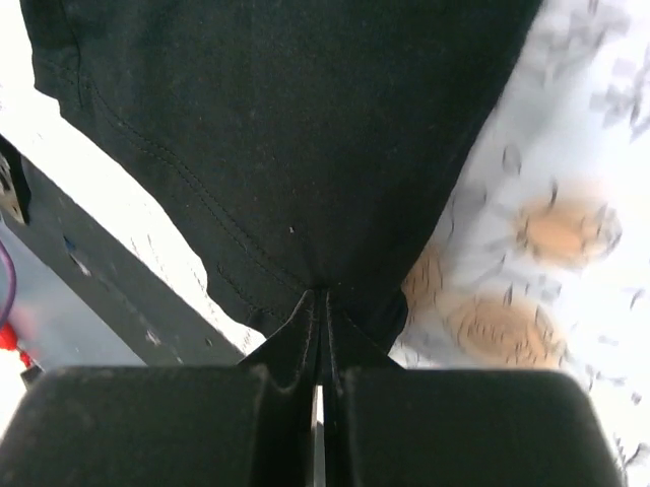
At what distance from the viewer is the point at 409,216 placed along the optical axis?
0.362 feet

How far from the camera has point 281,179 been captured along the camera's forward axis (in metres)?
0.13

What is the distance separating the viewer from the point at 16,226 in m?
0.34

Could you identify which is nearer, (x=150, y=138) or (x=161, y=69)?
(x=161, y=69)

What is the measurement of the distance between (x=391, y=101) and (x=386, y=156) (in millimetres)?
14

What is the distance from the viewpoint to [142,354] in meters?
0.31

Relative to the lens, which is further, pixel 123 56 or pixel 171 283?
pixel 171 283

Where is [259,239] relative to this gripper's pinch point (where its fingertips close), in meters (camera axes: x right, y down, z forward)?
(-0.024, -0.022, 0.003)

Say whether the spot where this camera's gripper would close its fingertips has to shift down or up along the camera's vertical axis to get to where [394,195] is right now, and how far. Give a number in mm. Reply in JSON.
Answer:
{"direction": "up", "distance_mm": 33}

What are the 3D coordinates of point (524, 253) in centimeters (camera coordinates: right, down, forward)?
(5.2, 0.1, 10.3)

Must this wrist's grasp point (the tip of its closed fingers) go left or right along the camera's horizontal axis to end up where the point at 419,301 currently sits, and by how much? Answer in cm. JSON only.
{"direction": "right", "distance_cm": 3.2}

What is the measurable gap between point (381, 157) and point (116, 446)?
9.0cm

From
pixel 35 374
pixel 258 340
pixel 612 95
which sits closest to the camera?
pixel 612 95

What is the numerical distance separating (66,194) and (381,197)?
230 millimetres

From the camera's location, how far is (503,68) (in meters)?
0.08

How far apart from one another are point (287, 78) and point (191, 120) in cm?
5.1

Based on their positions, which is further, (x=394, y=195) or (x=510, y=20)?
(x=394, y=195)

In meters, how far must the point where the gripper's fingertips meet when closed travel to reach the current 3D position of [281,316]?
0.03

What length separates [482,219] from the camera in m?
0.10

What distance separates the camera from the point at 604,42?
0.07m

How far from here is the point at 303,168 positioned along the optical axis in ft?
0.40

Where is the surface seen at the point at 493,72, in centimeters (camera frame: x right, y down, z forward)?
(3.6, -3.8, 8.4)

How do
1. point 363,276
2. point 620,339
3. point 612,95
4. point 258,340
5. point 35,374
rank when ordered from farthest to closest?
point 35,374
point 258,340
point 363,276
point 620,339
point 612,95

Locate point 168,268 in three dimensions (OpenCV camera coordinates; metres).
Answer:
(-0.086, 0.011, 0.219)

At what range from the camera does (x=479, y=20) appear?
0.261 feet

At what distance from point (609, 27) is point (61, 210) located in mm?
304

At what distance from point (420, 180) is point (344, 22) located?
4.2 centimetres
